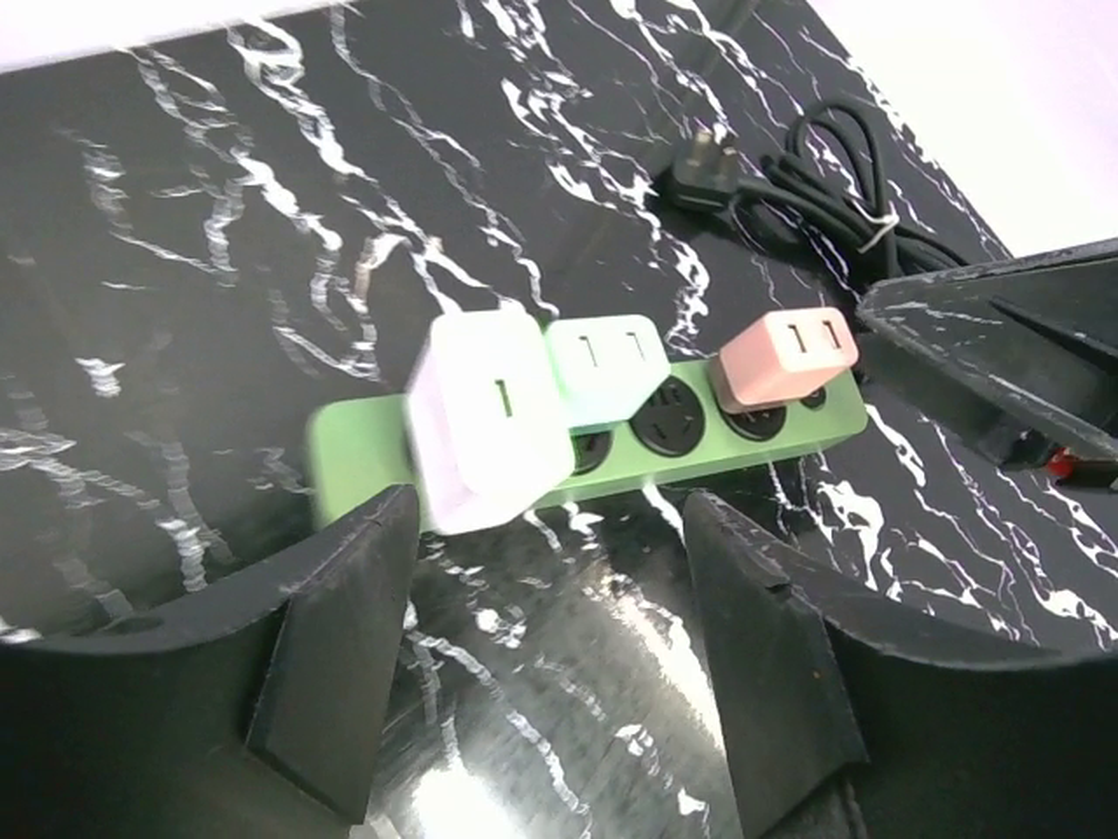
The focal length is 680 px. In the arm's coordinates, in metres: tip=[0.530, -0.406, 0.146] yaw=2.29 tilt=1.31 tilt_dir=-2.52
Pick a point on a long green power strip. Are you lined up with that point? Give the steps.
Long green power strip: pixel (358, 453)
Going straight down, the gripper lands at: (439, 604)
Error right in the image: about -0.038 m
Error up in the image: about 0.043 m
Image right, in the arm's axes = (cos(yaw), sin(yaw)) = (cos(2.29), sin(2.29)) = (-0.659, 0.752)
Image up, in the arm's axes = (-sin(yaw), cos(yaw)) = (-0.752, -0.659)
Move = error right * image right + error up * image up = -0.038 * (-0.659, 0.752) + 0.043 * (-0.752, -0.659) = (-0.007, -0.057) m
New position = tip + move = (0.530, -0.406) + (-0.007, -0.057) = (0.523, -0.463) m
Length of the move = sqrt((-0.007)^2 + (-0.057)^2) = 0.057 m
Lined up (within 0.02 m)? 0.057 >= 0.02, so no
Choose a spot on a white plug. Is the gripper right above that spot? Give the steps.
White plug: pixel (483, 406)
Going straight down, the gripper lands at: (439, 604)
Error right in the image: about -0.010 m (as if seen from straight overhead; perspective puts the point's pixel right of the landing spot)
Error up in the image: about 0.039 m
Image right, in the arm's axes = (cos(yaw), sin(yaw)) = (cos(2.29), sin(2.29)) = (-0.659, 0.752)
Image up, in the arm's axes = (-sin(yaw), cos(yaw)) = (-0.752, -0.659)
Move = error right * image right + error up * image up = -0.010 * (-0.659, 0.752) + 0.039 * (-0.752, -0.659) = (-0.023, -0.033) m
New position = tip + move = (0.530, -0.406) + (-0.023, -0.033) = (0.507, -0.439) m
Length of the move = sqrt((-0.023)^2 + (-0.033)^2) = 0.040 m
Lined up (within 0.02 m)? 0.040 >= 0.02, so no
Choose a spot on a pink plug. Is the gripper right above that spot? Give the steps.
Pink plug: pixel (793, 350)
Going straight down, the gripper lands at: (439, 604)
Error right in the image: about 0.109 m
Error up in the image: about 0.088 m
Image right, in the arm's axes = (cos(yaw), sin(yaw)) = (cos(2.29), sin(2.29)) = (-0.659, 0.752)
Image up, in the arm's axes = (-sin(yaw), cos(yaw)) = (-0.752, -0.659)
Move = error right * image right + error up * image up = 0.109 * (-0.659, 0.752) + 0.088 * (-0.752, -0.659) = (-0.138, 0.024) m
New position = tip + move = (0.530, -0.406) + (-0.138, 0.024) = (0.392, -0.382) m
Length of the move = sqrt((-0.138)^2 + 0.024^2) = 0.140 m
Lined up (within 0.02 m)? 0.140 >= 0.02, so no
